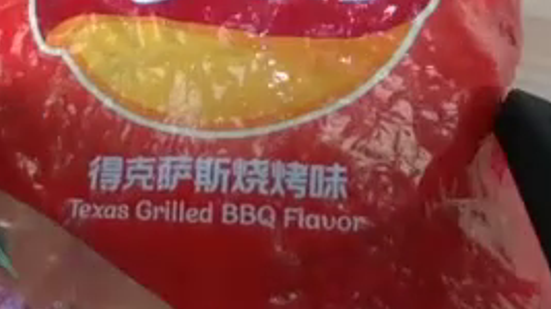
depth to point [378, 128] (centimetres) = 13
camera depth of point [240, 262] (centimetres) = 12
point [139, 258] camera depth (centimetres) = 12
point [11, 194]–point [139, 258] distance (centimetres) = 3
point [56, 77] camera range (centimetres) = 13
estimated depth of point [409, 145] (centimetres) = 13
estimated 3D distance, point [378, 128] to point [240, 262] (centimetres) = 4
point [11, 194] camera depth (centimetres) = 13
